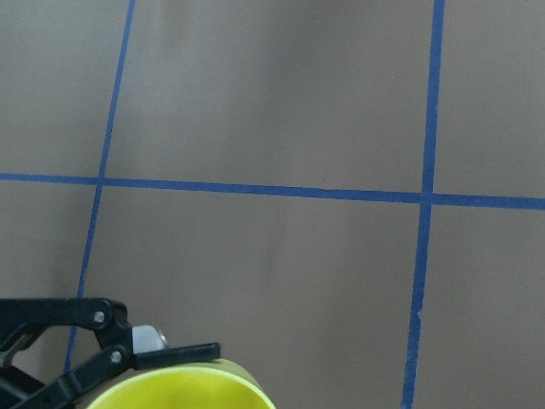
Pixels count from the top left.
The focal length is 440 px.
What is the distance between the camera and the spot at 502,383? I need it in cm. The depth is 34.9 cm.
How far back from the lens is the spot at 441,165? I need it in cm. The camera is 39.9 cm from the spot at 441,165.
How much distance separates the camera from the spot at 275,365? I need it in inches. The spot at 275,365 sits about 17.0 in away.
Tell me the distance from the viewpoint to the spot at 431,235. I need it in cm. It's about 39.2 cm away.
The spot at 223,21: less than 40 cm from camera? no
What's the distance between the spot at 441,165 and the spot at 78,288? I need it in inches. 17.9 in
